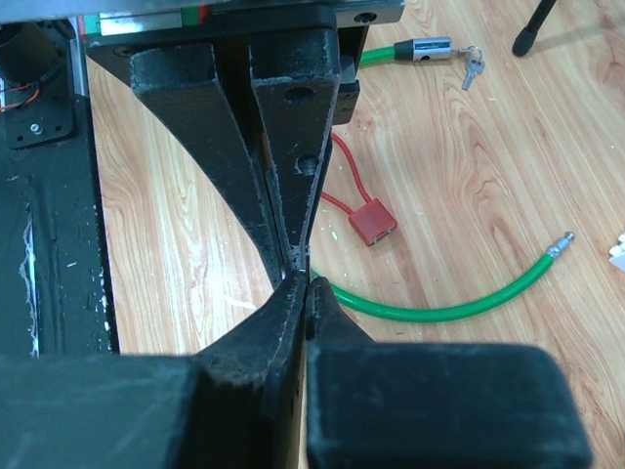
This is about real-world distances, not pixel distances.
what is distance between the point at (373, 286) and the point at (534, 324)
0.142 meters
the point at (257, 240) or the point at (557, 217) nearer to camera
the point at (257, 240)
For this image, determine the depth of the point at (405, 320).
0.356 meters
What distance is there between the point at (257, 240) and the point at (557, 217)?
0.335 meters
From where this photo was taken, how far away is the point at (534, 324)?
0.355 meters
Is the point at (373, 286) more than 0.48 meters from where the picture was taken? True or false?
false
